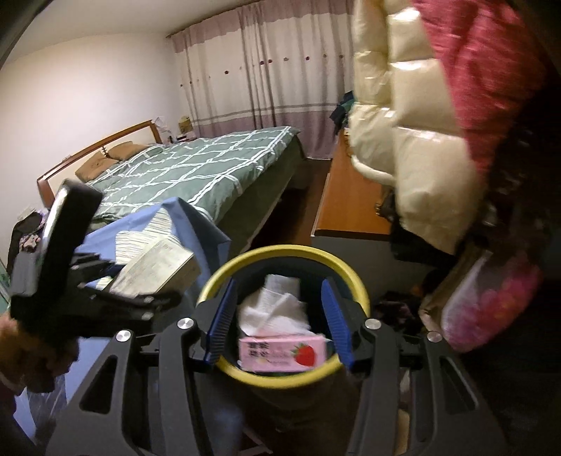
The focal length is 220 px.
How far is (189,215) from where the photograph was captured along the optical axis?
455mm

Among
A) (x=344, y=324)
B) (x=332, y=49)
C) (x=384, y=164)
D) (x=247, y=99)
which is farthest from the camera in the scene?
(x=247, y=99)

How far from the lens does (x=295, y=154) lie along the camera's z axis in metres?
1.93

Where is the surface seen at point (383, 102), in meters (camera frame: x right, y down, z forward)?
(0.149, -0.180, 0.241)

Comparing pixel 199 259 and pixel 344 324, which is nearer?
pixel 344 324

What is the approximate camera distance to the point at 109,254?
32.5 centimetres

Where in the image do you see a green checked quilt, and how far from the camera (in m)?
(196, 168), 1.271 m

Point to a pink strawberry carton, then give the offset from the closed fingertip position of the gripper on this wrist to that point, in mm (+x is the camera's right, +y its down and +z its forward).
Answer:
[281,354], offset (3, 134, 129)

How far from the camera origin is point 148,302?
14.4cm

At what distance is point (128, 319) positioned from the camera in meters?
0.12

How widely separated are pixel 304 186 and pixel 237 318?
82.59 inches

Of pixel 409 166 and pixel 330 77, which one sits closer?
pixel 409 166

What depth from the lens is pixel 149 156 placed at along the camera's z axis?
80.70 inches

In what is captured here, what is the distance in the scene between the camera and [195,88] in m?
2.66

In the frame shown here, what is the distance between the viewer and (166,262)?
197mm

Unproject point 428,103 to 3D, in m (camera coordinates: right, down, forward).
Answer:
(0.156, -0.130, 0.153)

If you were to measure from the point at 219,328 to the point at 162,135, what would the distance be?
3.56 metres

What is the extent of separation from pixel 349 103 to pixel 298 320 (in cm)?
205.7

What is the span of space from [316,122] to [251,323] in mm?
2751

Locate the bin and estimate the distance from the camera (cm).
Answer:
(281, 253), 36.1 cm
